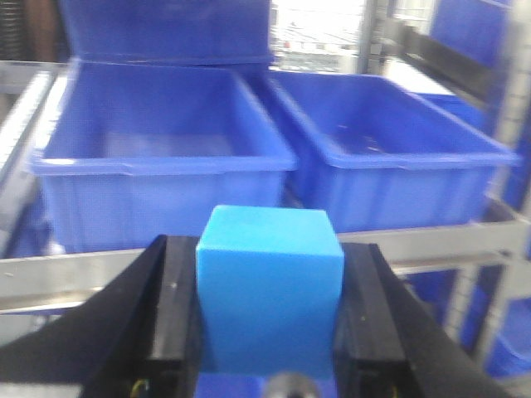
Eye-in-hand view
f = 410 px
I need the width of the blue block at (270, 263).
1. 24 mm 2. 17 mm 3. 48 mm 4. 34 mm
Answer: 4.
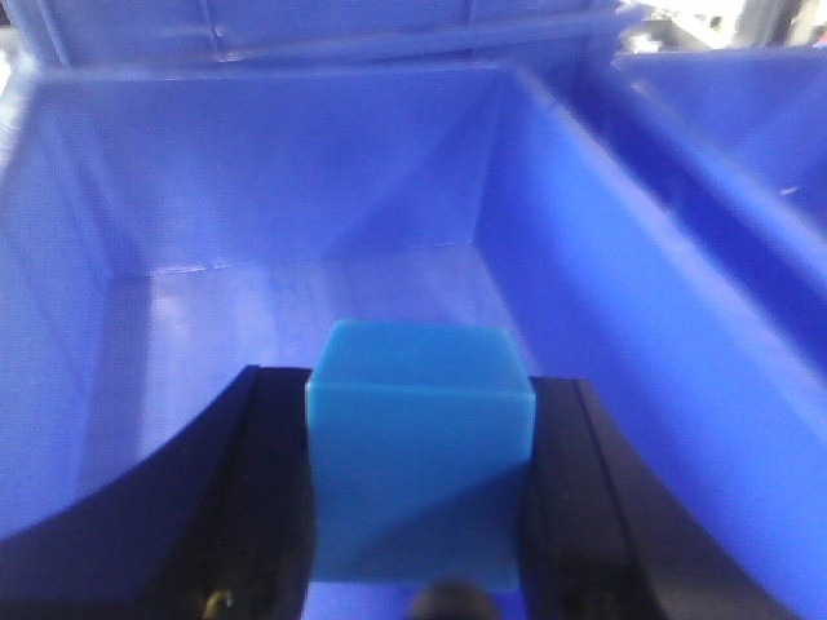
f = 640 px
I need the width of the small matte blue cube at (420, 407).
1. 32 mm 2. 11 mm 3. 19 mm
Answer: 1.
